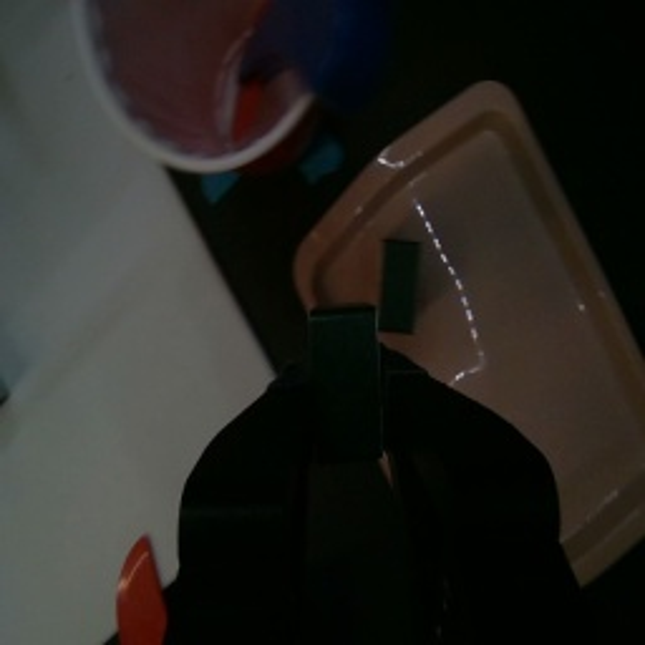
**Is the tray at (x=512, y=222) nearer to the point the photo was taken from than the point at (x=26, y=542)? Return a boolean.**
true

